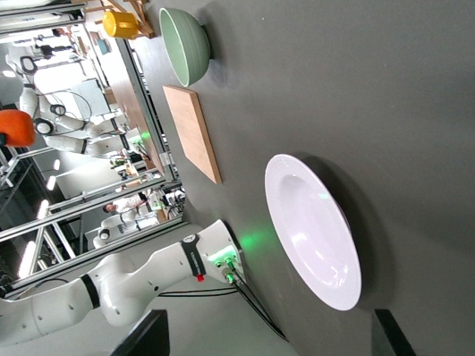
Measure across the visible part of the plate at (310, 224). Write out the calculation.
True size ≈ 21.2 cm
Opposite edges: (277, 154), (349, 308)
Apparent size = √((349 − 277)² + (308 − 154)²) = 170 px
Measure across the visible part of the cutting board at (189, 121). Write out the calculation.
True size ≈ 24.0 cm
Opposite edges: (179, 88), (205, 173)
Apparent size = √((205 − 179)² + (173 − 88)²) = 89 px
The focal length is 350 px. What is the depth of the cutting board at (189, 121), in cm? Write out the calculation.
Distance from the camera = focal length × true size / apparent size = 350 × 24.0 / 89 = 94.4 cm
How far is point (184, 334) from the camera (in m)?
0.995
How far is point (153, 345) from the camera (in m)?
0.137
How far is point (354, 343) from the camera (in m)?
0.535
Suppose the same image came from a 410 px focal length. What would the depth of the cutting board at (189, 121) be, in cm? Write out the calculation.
Distance from the camera = focal length × true size / apparent size = 410 × 24.0 / 89 = 110.6 cm
